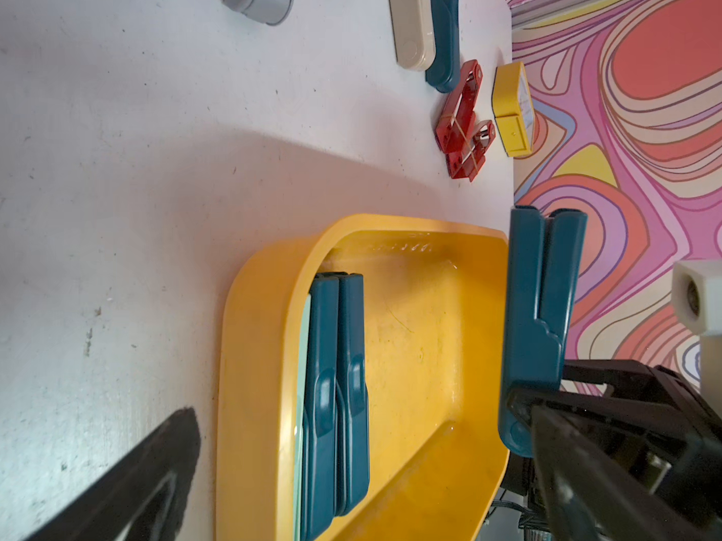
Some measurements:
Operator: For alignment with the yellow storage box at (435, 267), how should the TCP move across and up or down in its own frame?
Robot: 8.4 centimeters to the right, 11.4 centimeters down
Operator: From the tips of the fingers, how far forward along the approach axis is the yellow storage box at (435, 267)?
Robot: 26.3 centimeters
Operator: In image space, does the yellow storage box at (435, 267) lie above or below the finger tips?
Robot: above
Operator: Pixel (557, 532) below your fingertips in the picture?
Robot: yes
